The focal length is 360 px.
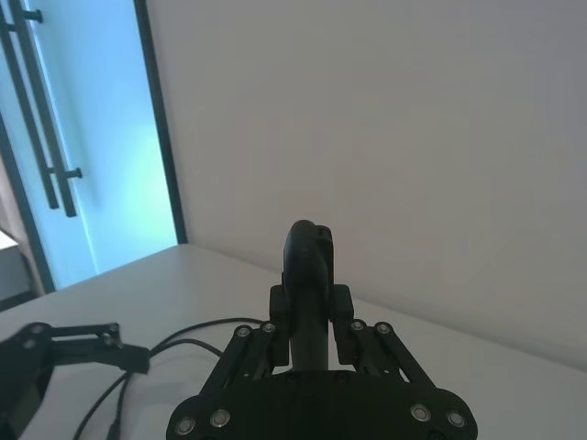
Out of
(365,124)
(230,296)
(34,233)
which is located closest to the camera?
(365,124)

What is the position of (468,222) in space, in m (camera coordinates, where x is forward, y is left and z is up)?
(0.438, -0.211, -0.003)

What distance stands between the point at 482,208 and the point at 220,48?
48.1 centimetres

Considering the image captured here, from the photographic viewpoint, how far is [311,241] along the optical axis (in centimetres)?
15.3

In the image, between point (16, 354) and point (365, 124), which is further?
point (365, 124)

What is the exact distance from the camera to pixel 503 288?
1.422ft

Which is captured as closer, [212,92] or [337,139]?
[337,139]

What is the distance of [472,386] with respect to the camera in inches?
14.76

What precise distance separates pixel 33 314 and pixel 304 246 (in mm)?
582

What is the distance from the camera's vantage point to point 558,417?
1.093 feet

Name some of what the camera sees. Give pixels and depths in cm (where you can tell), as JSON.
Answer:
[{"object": "blue-lit glass door", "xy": [109, 138]}, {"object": "long dark bar handle", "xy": [45, 118], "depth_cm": 119.8}]

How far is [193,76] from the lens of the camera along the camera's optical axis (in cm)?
66.6

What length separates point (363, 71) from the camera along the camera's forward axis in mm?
463

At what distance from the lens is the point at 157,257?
28.95 inches

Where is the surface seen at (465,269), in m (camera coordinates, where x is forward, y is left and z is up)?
(0.457, -0.217, -0.063)

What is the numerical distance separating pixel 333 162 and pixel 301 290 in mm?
401

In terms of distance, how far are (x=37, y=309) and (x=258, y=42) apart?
21.31 inches

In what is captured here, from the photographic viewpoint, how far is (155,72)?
722 mm
